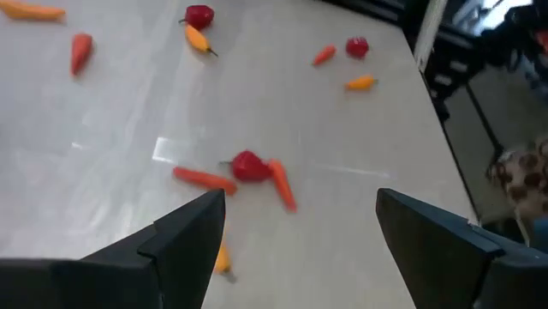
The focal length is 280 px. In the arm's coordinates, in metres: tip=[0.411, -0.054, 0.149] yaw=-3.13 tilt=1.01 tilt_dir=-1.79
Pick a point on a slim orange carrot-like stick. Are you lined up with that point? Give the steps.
Slim orange carrot-like stick: pixel (275, 164)
Where the gripper would land, going straight down: (227, 281)
Gap right in the picture ≈ 0.033 m
Gap up in the picture ≈ 0.110 m
Picture right, in the arm's axes = (cos(yaw), sin(yaw)) = (cos(-3.13), sin(-3.13)) = (-1.000, -0.012)
Picture up, in the arm's axes = (-sin(yaw), cos(yaw)) = (0.012, -1.000)
Move = gap right × picture right + gap up × picture up = 0.033 × (-1.000, -0.012) + 0.110 × (0.012, -1.000) = (-0.032, -0.110) m
Goal = tip + move = (0.411, -0.054) + (-0.032, -0.110) = (0.379, -0.164) m
Distance to move = √((-0.032)² + (-0.110)²) = 0.115 m
Lined up (within 0.02 m)? 0.115 ≥ 0.02, so no
